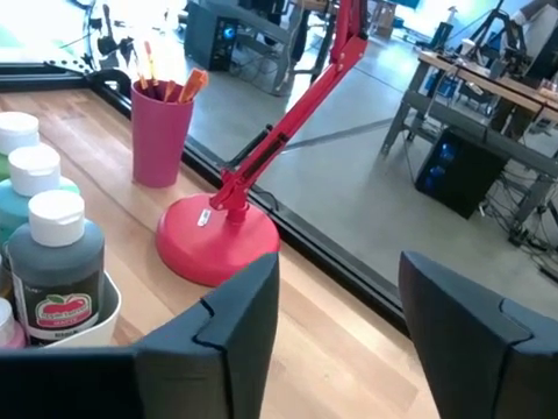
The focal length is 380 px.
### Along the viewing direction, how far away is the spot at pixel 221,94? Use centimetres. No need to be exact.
approx. 318 centimetres

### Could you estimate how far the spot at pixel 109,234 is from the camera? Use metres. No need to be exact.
approx. 0.45 metres

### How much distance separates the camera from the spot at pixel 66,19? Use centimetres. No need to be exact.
approx. 344 centimetres

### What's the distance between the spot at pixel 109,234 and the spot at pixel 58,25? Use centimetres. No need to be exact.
approx. 361 centimetres

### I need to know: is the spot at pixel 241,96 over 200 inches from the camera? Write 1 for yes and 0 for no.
0

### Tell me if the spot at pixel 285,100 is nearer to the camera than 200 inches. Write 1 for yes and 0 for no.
1

